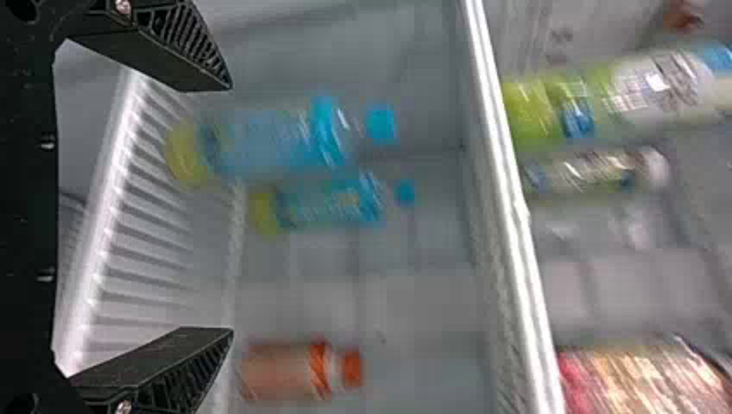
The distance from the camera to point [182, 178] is thirty-four centimetres.
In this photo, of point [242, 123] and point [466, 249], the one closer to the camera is point [242, 123].
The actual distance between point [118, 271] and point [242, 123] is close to fifteen centimetres.
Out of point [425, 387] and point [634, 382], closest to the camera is point [634, 382].
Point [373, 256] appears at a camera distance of fifty-nine centimetres.
